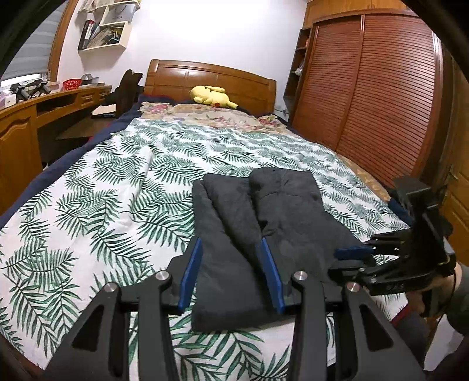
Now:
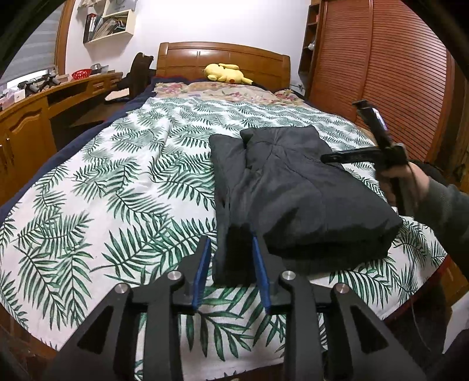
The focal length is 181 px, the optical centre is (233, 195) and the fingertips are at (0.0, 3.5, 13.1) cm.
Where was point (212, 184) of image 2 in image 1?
[189, 227]
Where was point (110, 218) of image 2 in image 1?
[94, 260]
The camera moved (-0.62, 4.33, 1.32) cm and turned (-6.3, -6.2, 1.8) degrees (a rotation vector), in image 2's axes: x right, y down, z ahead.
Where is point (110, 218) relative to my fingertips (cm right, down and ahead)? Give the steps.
Match in image 1: (94, 260)
Lens distortion: too large to triangulate
Depth by eye ≈ 19.7 cm
Right of the camera ≈ -16.3 cm
Down from the camera ≈ 3.1 cm
From the fingertips = (right, down, depth) − fingertips = (-16.3, 3.1, 19.7) − (0.0, 3.5, 13.1) = (-16.3, -0.4, 6.6) cm
Between the fingers? no
